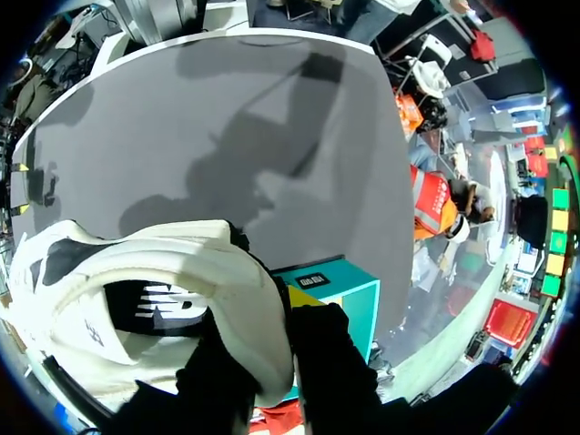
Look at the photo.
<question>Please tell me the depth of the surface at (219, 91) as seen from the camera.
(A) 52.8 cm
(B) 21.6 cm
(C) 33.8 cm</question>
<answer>C</answer>
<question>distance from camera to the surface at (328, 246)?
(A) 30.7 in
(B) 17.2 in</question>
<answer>B</answer>
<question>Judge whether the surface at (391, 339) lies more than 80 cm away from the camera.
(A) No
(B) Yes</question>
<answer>B</answer>
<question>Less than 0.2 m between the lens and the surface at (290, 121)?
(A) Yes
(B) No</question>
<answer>B</answer>
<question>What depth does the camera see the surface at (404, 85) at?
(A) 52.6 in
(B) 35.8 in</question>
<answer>A</answer>
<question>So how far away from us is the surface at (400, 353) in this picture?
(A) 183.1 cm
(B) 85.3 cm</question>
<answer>A</answer>
